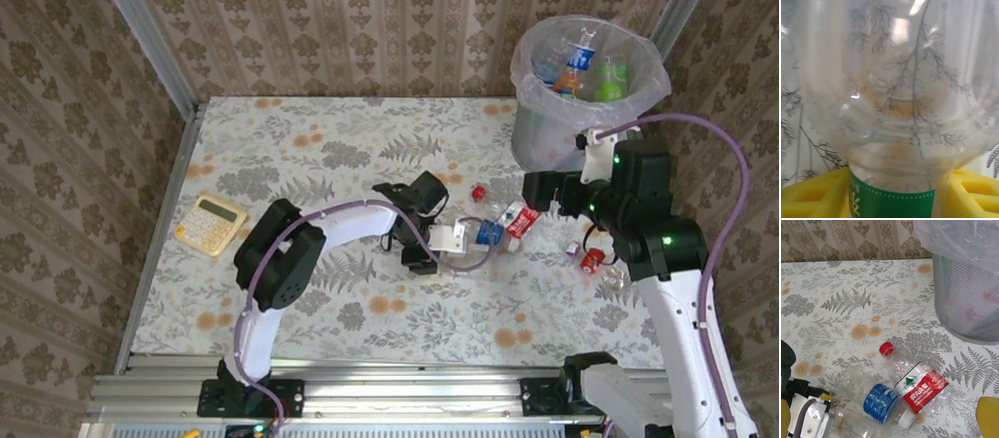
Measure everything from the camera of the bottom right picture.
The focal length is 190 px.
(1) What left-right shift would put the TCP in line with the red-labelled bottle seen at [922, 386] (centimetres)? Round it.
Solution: Measured left/right from the fingertips, the red-labelled bottle seen at [922, 386] sits 8 cm right.
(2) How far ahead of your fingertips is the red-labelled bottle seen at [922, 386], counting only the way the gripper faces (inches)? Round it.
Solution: The approach-axis offset between the TCP and the red-labelled bottle seen at [922, 386] is 8 in.
